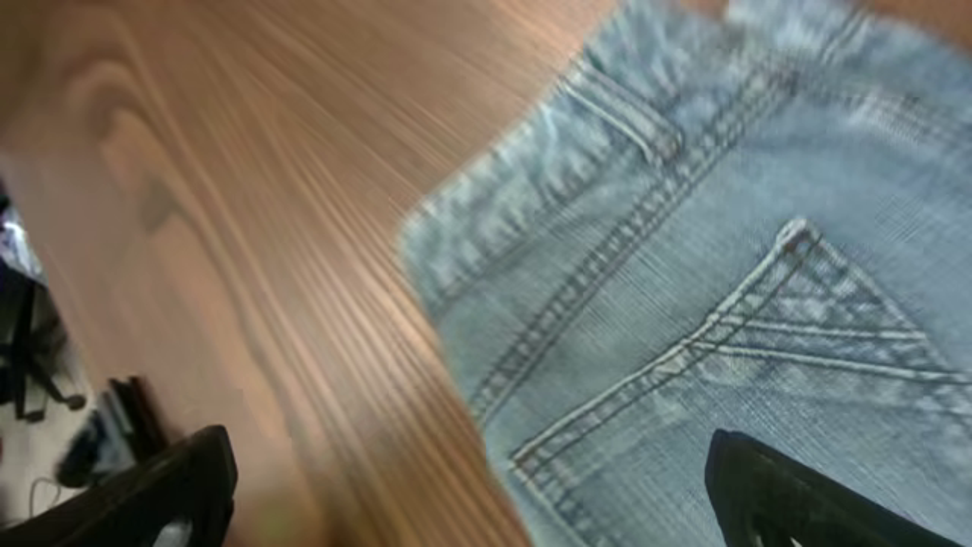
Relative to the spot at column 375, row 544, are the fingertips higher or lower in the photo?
Higher.

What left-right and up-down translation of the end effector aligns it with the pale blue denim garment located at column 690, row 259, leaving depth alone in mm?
69mm right / 7mm up.

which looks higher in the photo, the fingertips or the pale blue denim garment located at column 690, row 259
The pale blue denim garment located at column 690, row 259.

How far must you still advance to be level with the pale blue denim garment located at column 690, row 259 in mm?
80mm.

